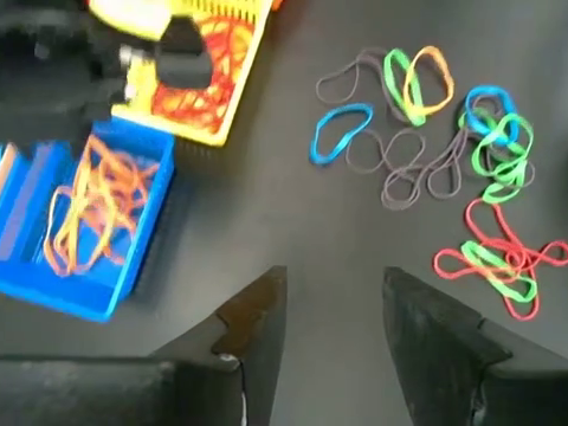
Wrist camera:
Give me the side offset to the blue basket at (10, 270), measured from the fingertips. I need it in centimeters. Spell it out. Left: twenty-four centimetres
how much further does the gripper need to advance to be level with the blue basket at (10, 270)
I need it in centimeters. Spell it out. Seventeen centimetres
